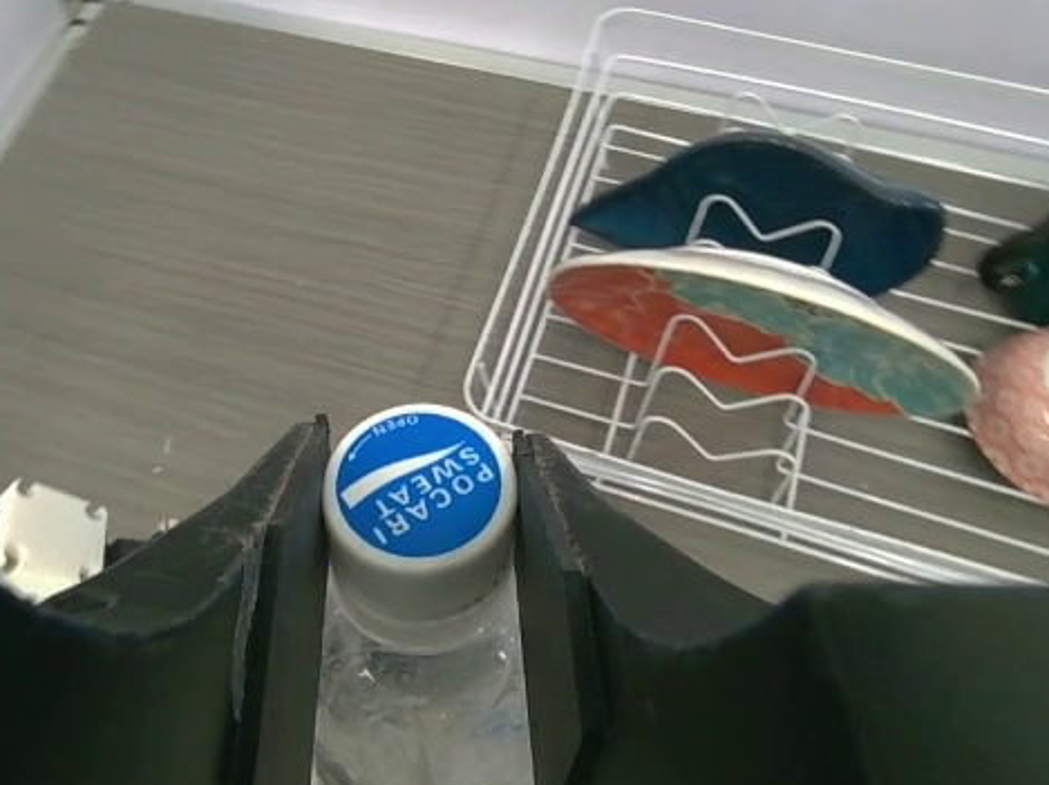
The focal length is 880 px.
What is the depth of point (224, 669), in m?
0.072
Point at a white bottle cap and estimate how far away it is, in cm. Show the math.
Location: (421, 484)
Edges: (419, 405), (419, 649)
Apparent size = 649 − 405 = 244 px
Real size ≈ 3.7 cm
Distance from the camera = focal length × real size ÷ apparent size = 880 × 3.7 ÷ 244 = 13.3 cm
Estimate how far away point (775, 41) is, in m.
0.626
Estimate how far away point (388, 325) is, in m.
0.604
